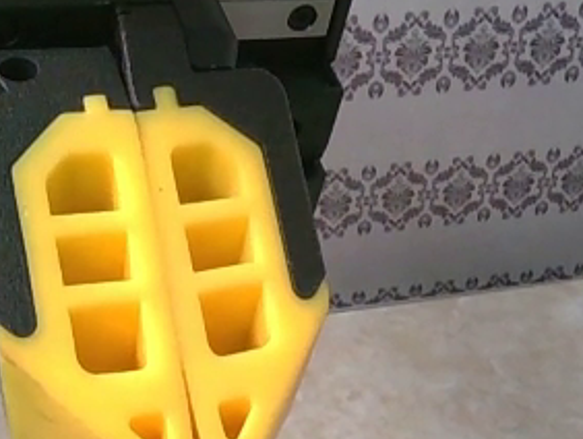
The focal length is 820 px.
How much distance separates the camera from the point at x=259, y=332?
~125 mm
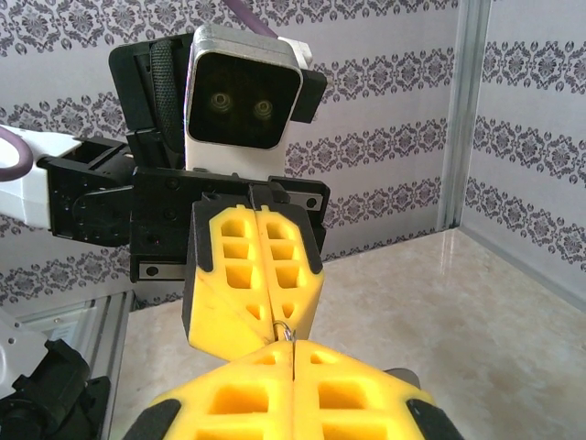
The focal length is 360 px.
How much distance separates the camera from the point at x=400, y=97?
~711 mm
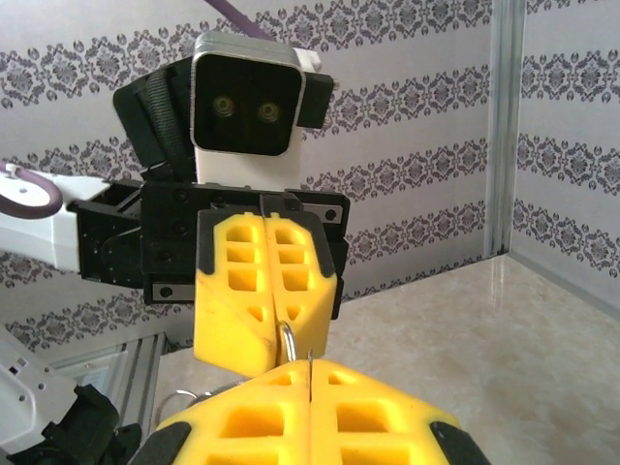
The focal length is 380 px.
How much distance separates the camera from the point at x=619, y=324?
~565 mm
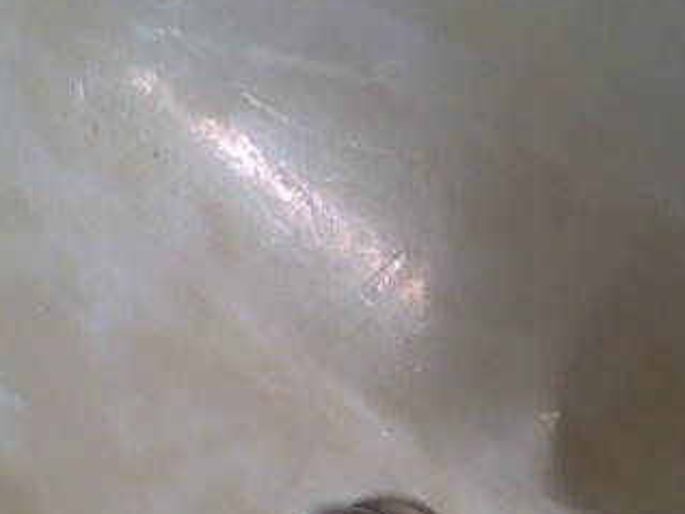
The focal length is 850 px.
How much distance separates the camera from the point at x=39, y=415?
~138 mm
